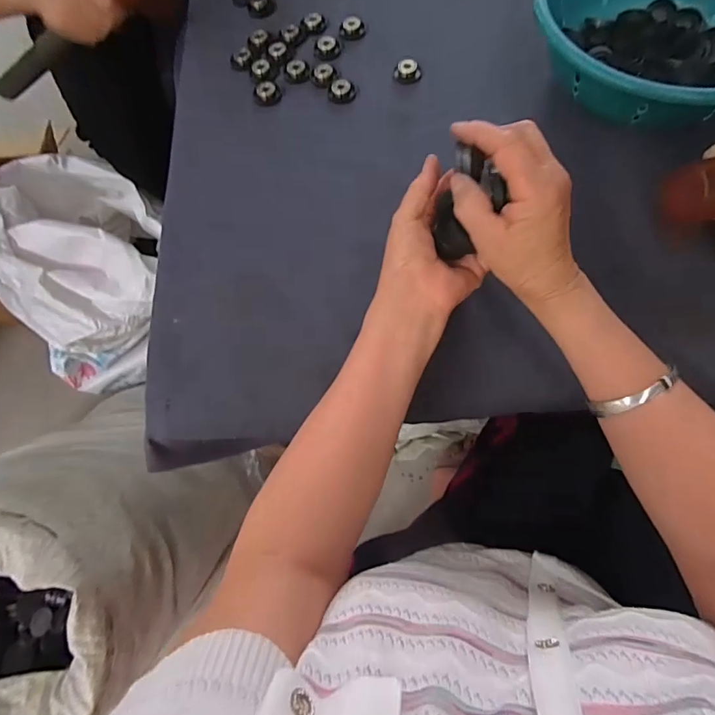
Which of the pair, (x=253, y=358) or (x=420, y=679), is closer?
(x=420, y=679)

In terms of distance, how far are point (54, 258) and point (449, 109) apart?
0.688m

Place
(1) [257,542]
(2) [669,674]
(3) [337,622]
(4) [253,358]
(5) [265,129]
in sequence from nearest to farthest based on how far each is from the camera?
1. (2) [669,674]
2. (3) [337,622]
3. (1) [257,542]
4. (4) [253,358]
5. (5) [265,129]

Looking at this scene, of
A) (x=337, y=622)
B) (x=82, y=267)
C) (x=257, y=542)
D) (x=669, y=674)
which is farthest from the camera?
(x=82, y=267)

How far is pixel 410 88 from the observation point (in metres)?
0.519

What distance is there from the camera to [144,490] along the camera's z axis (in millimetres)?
676

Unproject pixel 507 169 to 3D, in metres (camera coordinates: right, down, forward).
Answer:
(0.096, -0.121, 0.282)

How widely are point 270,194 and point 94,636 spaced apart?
1.577 ft

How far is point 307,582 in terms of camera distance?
30.1cm

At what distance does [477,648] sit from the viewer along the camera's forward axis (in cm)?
24.3

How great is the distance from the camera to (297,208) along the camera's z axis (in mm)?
506

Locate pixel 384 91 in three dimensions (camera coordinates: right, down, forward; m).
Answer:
(0.033, -0.315, 0.519)

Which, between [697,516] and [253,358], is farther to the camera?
[253,358]

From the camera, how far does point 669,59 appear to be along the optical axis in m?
0.459

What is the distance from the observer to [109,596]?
20.23 inches

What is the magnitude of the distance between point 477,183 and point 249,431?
0.284 metres

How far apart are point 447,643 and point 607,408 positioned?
0.599 ft

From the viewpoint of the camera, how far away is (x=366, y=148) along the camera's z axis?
0.519m

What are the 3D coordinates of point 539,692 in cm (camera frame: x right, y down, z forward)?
(7.9, 14.3, 20.5)

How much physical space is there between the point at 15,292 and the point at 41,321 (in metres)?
0.067

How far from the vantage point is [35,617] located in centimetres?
63.3

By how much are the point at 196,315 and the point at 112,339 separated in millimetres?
486

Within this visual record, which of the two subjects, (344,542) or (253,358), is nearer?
(344,542)
